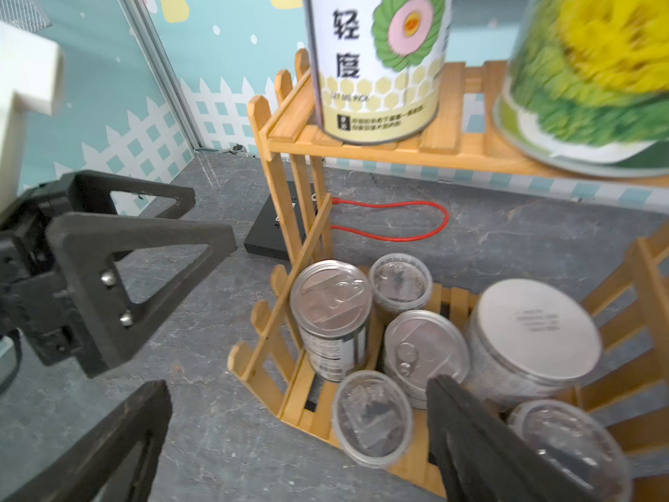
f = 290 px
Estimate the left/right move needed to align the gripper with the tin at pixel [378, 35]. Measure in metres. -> right: 0.034
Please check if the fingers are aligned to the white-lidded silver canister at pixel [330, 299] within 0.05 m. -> nope
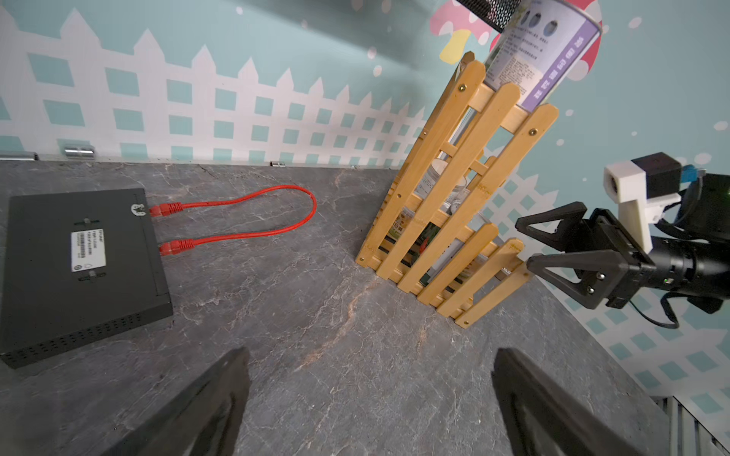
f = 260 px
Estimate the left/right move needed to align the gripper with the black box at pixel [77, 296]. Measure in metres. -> left: 0.248
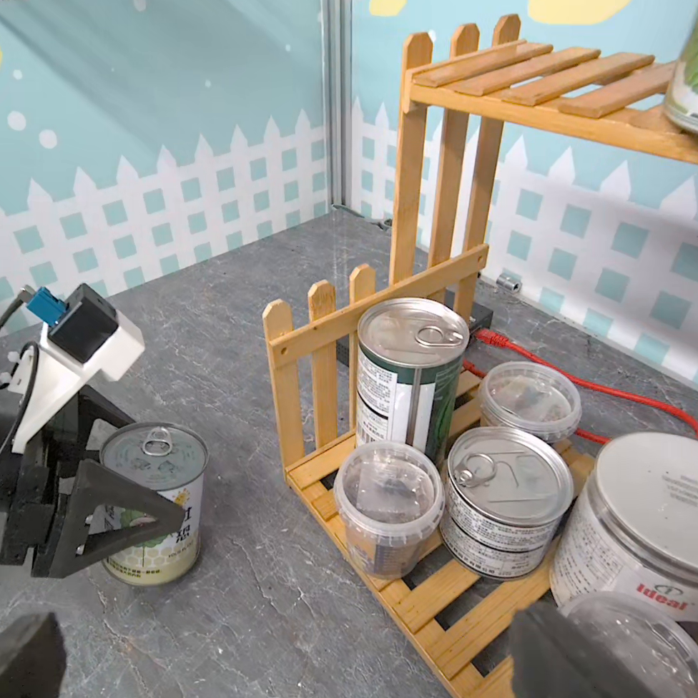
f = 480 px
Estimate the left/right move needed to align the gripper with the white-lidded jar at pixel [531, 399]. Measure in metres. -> right: 0.186
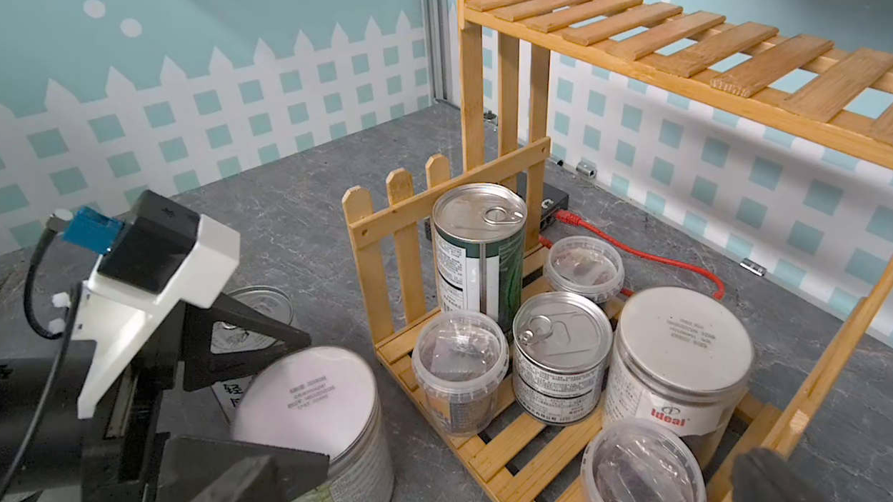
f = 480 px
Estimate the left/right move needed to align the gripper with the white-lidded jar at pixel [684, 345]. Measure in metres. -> right: 0.113
